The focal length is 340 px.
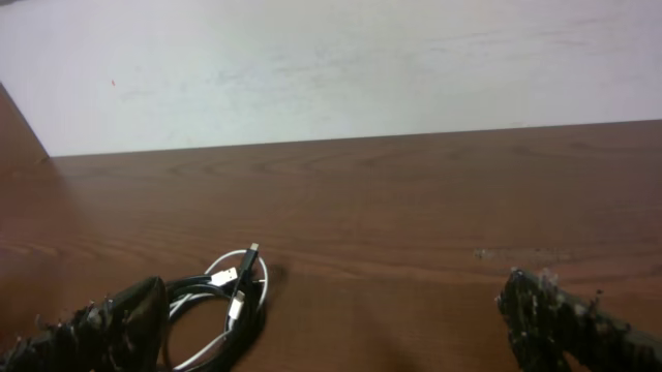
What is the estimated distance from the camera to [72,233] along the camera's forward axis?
0.51 metres

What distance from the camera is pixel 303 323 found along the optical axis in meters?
0.29

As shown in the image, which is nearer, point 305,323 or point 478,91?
point 305,323

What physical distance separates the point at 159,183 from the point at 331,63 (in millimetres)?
375

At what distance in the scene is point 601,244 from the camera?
300 mm

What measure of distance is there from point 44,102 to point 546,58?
3.501 feet

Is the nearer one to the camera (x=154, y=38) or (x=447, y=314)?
(x=447, y=314)

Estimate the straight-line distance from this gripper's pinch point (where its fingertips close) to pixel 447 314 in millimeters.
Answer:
214

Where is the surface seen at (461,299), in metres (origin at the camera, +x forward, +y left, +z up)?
(0.282, -0.113, -0.097)

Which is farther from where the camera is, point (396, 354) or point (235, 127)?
point (235, 127)

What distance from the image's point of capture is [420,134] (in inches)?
22.31

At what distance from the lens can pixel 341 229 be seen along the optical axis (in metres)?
0.39

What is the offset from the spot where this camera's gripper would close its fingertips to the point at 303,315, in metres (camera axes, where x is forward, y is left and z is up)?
(0.204, 0.022, -0.082)

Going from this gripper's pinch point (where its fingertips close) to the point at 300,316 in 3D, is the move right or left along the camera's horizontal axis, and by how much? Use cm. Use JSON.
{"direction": "left", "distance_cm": 2.4}

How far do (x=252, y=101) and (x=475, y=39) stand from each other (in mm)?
407

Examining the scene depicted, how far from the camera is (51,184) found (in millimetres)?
712

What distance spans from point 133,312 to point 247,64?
0.61 meters

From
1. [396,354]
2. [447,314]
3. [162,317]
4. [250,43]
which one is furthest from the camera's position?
[250,43]

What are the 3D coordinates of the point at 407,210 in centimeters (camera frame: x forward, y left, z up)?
(39.8, -9.4, -3.0)

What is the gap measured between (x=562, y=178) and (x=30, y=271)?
0.69 meters

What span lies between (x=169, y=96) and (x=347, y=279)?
59.1cm

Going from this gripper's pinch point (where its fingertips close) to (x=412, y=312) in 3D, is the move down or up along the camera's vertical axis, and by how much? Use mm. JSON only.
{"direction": "down", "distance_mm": 72}

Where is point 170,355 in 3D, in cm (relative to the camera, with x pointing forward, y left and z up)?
(28.8, 13.6, -14.8)

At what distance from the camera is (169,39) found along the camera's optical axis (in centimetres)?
64.0

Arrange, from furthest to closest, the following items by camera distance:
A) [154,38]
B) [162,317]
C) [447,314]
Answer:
[154,38]
[447,314]
[162,317]

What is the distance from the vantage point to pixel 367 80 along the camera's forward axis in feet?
1.91

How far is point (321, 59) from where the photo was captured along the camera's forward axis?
585mm
